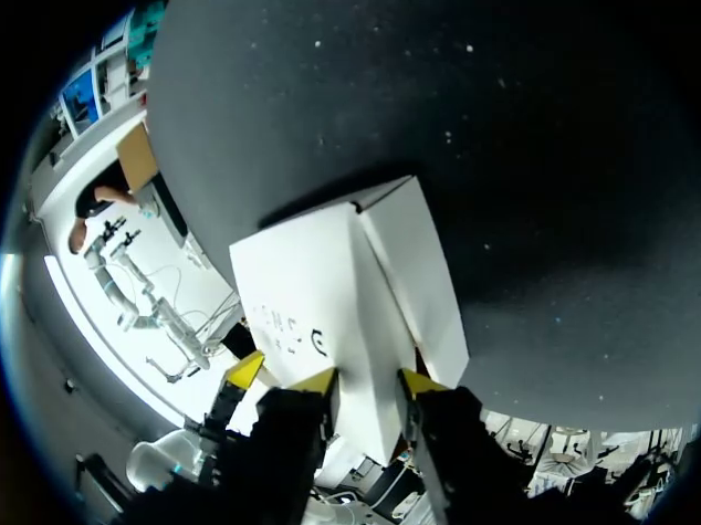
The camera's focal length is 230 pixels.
- How far is pixel 375,260 from me, looking through this camera, in inches? Tell me briefly.
- Estimated at 3.5 inches.
- Checking: how far is pixel 317,159 from pixel 186,307, in inches? Tell me briefly.
- Around 135.6 inches, point to point.
- Quick sanity check: pixel 510,346 more than 9.2 inches out from the camera?
- No
- is pixel 186,307 closer than 70 inches to the camera
- No
- What depth does the camera see pixel 317,159 at, in inches? Tell me briefly.
- It's roughly 4.9 inches from the lens.
- camera-to-pixel 519,321 minus camera-to-pixel 386,92, in inches? Tell me briefly.
- About 0.9 inches further away.
- What is the distance between the camera and pixel 533,328, in inches? Tell me briefly.
- That's 3.8 inches.
